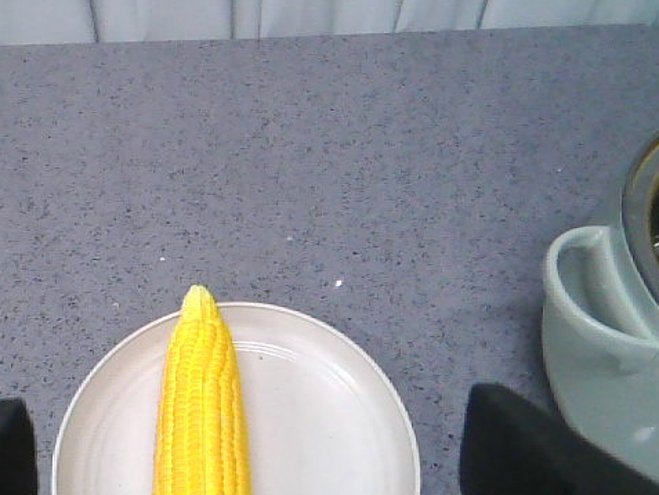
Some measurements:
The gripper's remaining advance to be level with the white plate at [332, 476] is 21 cm.
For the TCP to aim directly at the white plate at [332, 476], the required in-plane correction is 5 cm right and 18 cm down.
